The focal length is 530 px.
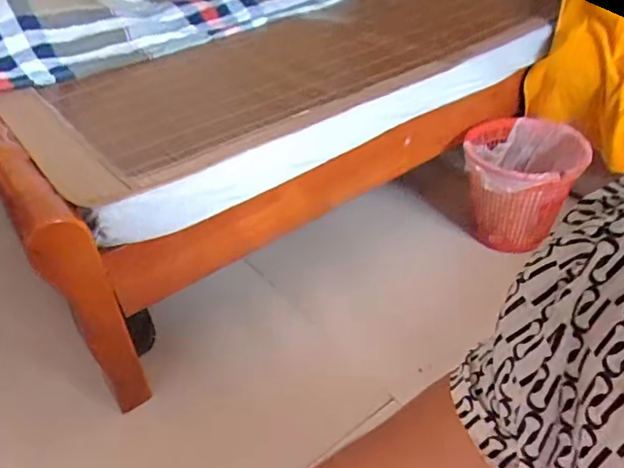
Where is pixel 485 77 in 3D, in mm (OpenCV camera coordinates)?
(474, -425, 1436)

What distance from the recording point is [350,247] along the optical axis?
136.4cm

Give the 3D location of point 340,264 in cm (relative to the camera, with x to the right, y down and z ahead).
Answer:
(7.4, 7.9, 137.0)

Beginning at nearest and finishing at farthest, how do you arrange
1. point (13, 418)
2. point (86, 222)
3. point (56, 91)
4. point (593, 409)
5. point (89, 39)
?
point (593, 409)
point (86, 222)
point (13, 418)
point (56, 91)
point (89, 39)

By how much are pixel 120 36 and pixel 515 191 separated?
119.7cm

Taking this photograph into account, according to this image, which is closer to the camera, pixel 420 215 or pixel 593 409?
pixel 593 409

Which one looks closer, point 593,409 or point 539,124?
point 593,409

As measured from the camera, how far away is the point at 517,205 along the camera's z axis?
127.3cm

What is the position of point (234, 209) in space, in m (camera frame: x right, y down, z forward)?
(-0.147, -0.047, 1.005)

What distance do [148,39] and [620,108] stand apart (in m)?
1.30

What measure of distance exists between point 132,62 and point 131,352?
89.7 cm

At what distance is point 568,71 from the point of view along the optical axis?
1446 millimetres

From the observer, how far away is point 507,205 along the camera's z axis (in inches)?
50.86

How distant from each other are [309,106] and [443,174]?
46.1 centimetres

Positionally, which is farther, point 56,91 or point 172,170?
point 56,91

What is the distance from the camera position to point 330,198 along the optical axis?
3.959 feet

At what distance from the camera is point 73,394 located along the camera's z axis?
1212 mm

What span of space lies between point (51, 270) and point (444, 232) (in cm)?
100.7

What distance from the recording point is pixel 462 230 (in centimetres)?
150.3

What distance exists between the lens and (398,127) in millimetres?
1237

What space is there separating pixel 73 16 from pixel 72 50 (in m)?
0.24

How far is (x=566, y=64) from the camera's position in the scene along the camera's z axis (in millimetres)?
1441

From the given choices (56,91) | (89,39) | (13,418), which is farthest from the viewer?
(89,39)
